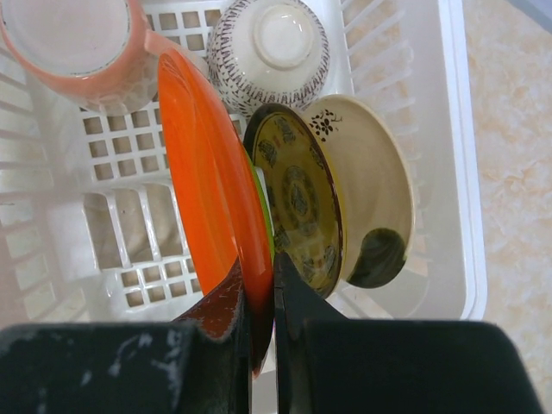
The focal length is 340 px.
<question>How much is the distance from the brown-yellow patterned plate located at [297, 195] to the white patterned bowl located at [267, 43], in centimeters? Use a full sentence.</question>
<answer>The vector from the brown-yellow patterned plate located at [297, 195] to the white patterned bowl located at [267, 43] has a length of 12 cm.</answer>
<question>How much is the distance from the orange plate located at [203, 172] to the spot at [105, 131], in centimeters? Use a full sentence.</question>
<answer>The vector from the orange plate located at [203, 172] to the spot at [105, 131] has a length of 16 cm.</answer>
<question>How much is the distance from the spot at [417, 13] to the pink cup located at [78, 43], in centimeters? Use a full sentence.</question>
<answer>The vector from the spot at [417, 13] to the pink cup located at [78, 43] has a length of 22 cm.</answer>
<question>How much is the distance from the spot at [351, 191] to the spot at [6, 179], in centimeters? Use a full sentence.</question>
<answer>The vector from the spot at [351, 191] to the spot at [6, 179] has a length of 24 cm.</answer>
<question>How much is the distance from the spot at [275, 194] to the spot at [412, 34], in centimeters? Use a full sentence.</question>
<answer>The vector from the spot at [275, 194] to the spot at [412, 34] has a length of 15 cm.</answer>
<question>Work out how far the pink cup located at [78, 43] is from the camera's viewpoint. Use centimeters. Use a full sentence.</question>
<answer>The pink cup located at [78, 43] has a depth from the camera of 20 cm.</answer>
